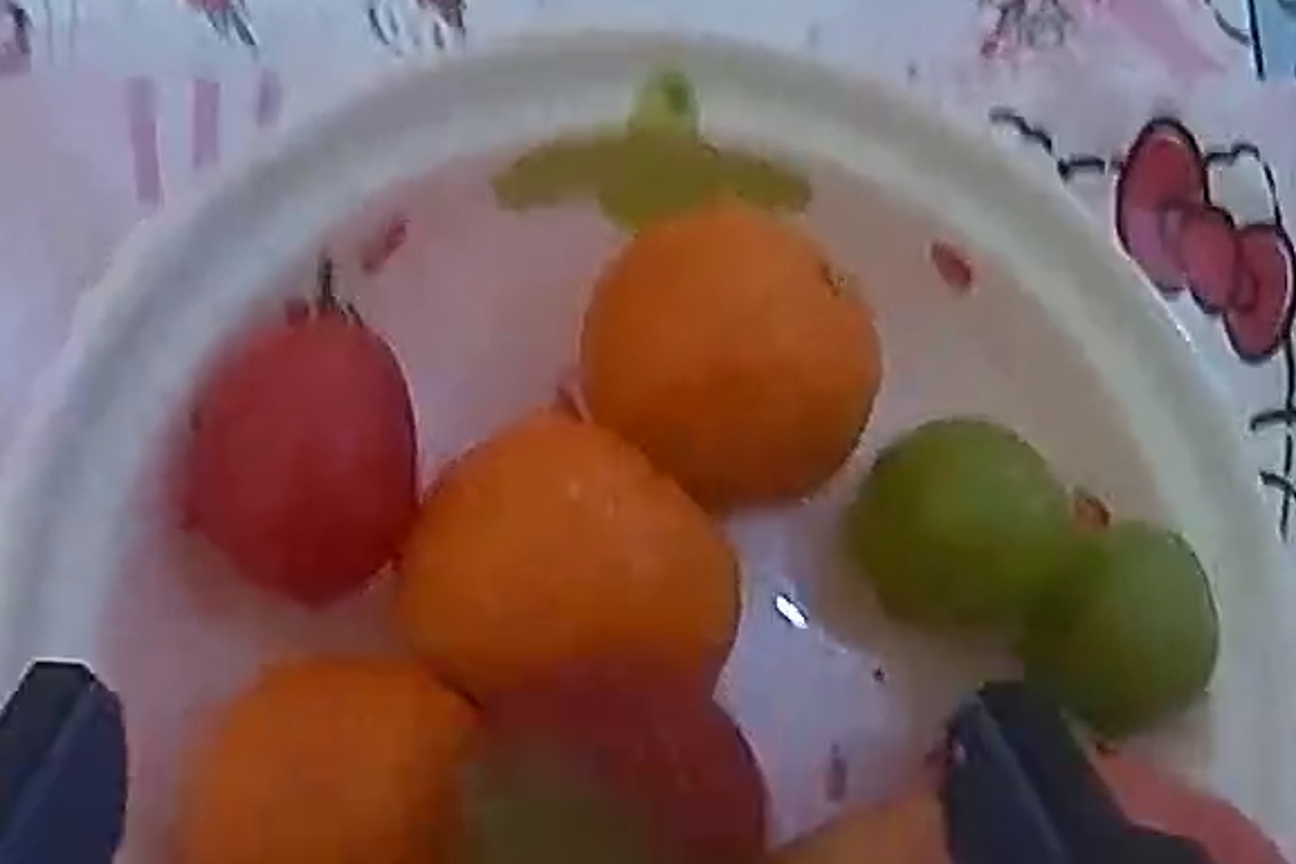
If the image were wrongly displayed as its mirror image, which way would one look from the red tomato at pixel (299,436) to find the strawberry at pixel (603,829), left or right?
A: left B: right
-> A
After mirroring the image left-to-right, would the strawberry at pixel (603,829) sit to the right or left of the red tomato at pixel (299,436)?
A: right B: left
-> B
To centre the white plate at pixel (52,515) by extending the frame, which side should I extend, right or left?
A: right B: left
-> B
